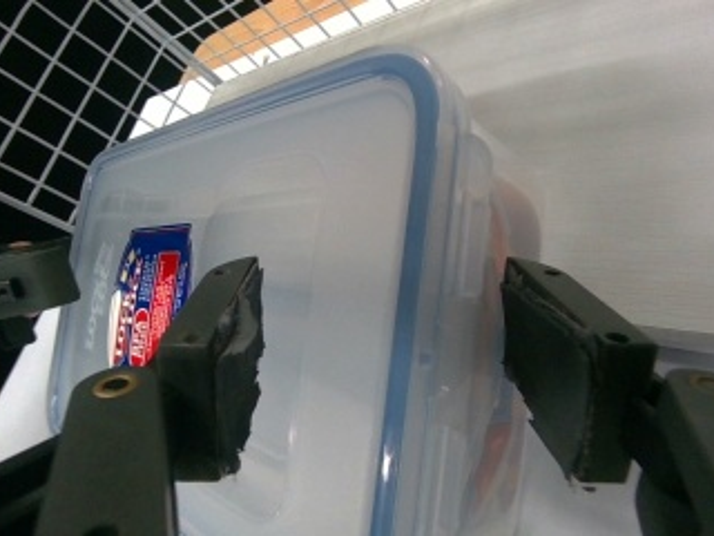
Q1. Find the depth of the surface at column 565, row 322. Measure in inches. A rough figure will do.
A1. Approx. 3 in

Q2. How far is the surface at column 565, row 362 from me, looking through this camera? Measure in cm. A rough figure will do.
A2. Approx. 7 cm

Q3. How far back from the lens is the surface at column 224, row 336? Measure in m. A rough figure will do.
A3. Approx. 0.07 m

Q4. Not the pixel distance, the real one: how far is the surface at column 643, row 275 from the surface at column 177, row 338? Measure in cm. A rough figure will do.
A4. Approx. 12 cm

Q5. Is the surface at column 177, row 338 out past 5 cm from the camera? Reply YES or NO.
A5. YES

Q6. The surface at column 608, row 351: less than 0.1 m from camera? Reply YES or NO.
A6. YES

